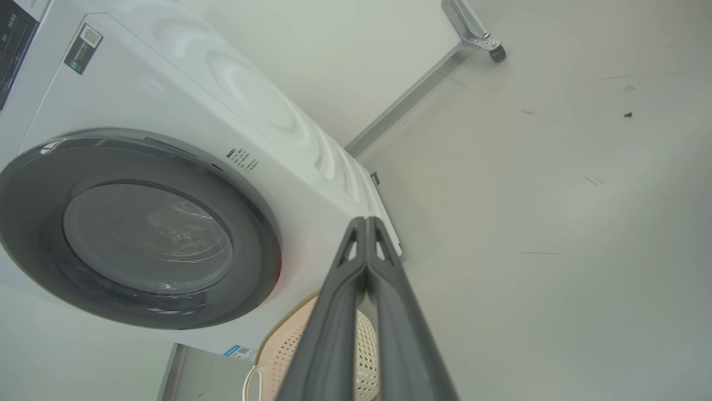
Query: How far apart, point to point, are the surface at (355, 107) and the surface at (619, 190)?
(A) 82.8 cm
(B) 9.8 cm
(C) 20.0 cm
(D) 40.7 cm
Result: (A)
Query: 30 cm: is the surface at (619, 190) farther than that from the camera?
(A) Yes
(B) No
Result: (A)
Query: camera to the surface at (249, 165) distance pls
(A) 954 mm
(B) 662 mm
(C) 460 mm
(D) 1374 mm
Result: (C)
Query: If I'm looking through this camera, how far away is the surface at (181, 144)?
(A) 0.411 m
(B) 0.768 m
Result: (A)
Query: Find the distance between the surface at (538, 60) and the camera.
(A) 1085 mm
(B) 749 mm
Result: (B)
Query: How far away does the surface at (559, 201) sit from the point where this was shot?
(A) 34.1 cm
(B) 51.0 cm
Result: (B)
